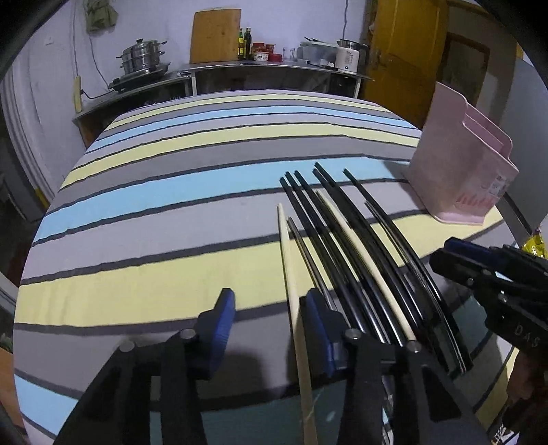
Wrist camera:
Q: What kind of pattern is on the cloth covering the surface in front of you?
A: Stripes in several colours
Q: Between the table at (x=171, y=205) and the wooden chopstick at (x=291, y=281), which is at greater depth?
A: the table
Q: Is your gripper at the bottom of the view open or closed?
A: The gripper is open, with a gap between its fingers.
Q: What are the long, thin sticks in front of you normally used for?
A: Picking up food to eat
